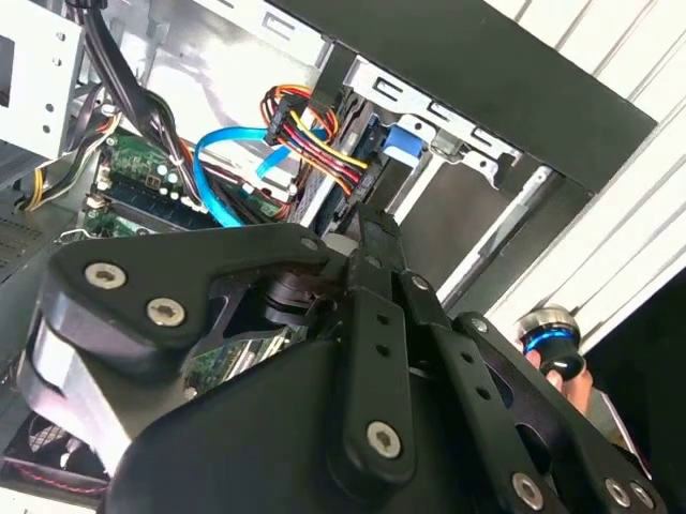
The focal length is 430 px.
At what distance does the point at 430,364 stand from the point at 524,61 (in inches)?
4.91

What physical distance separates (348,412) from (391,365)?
0.057 feet

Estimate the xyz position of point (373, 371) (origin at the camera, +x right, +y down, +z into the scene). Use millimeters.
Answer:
(6, 20, 75)

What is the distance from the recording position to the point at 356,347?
78 mm

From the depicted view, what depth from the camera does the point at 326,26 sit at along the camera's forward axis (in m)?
0.15

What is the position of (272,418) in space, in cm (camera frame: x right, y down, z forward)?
(-1.1, 2.5, 6.6)

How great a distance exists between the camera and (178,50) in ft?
1.03

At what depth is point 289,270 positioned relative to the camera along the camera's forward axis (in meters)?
0.11

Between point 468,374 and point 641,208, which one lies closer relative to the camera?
point 468,374

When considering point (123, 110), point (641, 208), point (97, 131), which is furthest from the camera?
point (641, 208)

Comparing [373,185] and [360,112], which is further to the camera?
[360,112]

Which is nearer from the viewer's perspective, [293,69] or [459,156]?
[459,156]

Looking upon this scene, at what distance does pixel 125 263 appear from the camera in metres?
0.07

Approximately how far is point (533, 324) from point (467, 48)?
36.7cm

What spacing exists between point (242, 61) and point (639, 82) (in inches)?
12.35

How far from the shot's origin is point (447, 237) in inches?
11.46

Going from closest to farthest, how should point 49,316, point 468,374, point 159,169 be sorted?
point 49,316 < point 468,374 < point 159,169

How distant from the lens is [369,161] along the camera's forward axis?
0.659 feet

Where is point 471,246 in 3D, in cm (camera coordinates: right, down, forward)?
(6.6, -0.4, 21.5)

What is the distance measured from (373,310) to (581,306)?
44.5 centimetres

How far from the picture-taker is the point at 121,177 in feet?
1.14

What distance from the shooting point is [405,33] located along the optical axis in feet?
0.50

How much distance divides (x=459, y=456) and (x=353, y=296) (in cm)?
3.8
